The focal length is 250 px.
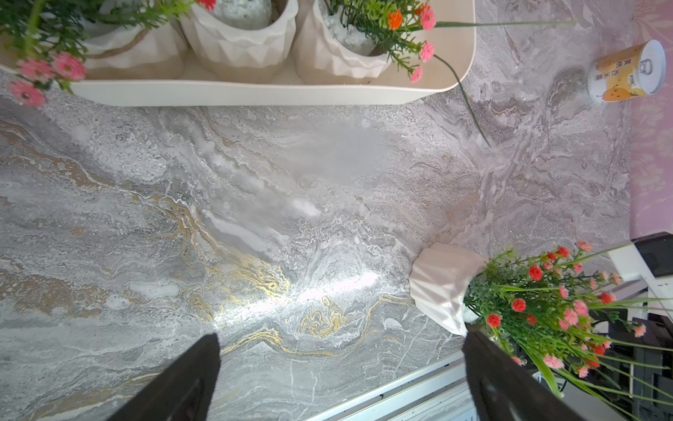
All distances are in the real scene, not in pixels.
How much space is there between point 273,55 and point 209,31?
0.046 meters

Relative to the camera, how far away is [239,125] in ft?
0.812

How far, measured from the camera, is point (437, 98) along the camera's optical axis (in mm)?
319

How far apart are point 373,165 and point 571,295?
0.682ft

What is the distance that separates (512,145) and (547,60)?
0.143 meters

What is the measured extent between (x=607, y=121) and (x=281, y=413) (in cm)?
67.6

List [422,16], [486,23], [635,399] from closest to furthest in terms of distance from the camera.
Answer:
[422,16] < [635,399] < [486,23]

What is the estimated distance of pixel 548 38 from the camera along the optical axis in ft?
1.225

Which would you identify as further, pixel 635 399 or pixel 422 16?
pixel 635 399

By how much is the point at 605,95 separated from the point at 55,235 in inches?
28.68

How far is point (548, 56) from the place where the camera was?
14.86 inches

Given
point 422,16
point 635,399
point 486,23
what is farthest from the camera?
point 486,23

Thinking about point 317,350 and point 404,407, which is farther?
point 404,407

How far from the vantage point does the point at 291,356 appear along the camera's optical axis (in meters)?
0.288

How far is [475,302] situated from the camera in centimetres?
24.7

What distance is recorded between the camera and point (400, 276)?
325 mm

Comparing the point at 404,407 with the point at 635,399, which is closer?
the point at 635,399

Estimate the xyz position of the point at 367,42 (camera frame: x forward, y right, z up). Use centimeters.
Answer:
(21.6, 2.7, 13.8)

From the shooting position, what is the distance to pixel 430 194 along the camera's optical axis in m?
0.329

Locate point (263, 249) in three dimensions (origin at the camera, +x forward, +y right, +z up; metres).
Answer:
(0.267, -0.075, -0.038)

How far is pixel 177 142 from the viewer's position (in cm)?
23.2

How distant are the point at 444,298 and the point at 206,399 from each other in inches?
9.69

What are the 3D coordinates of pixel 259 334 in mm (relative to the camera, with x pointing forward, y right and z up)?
(274, -81, -122)
